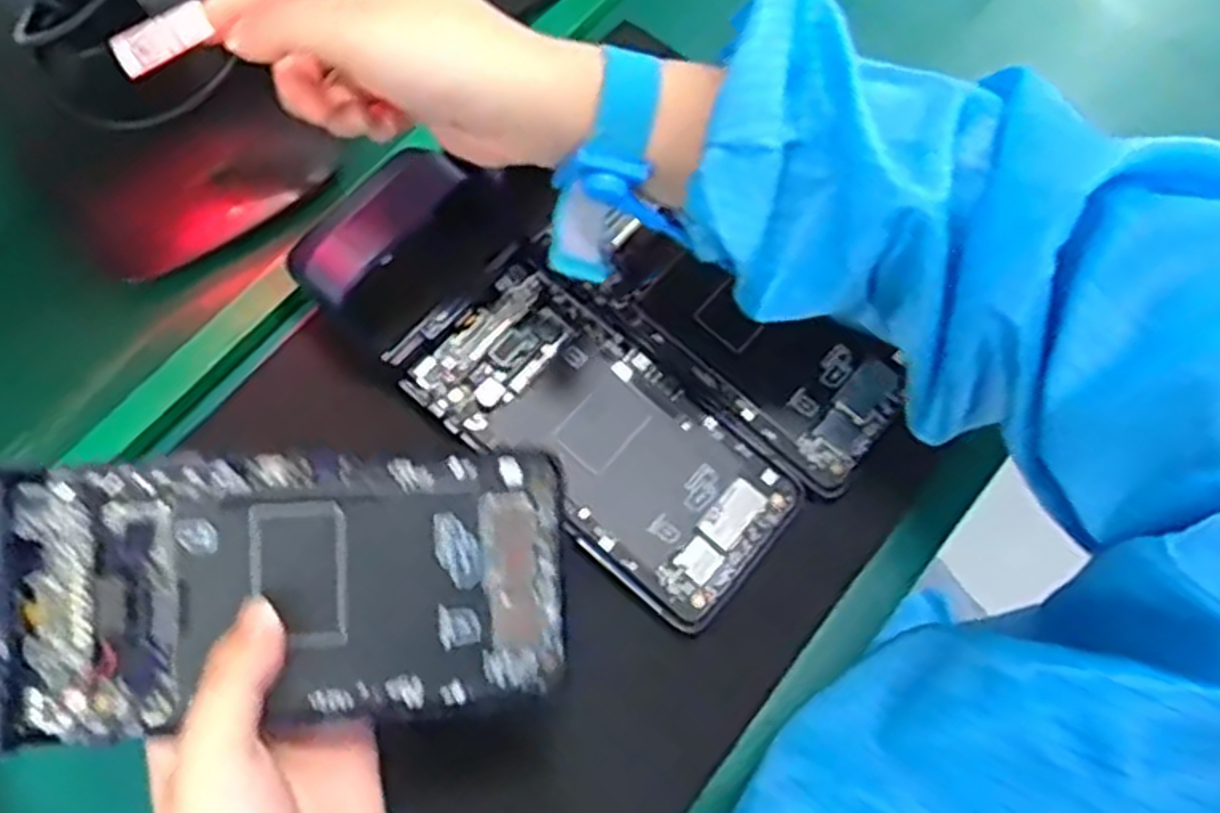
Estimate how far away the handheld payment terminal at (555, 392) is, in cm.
40.3
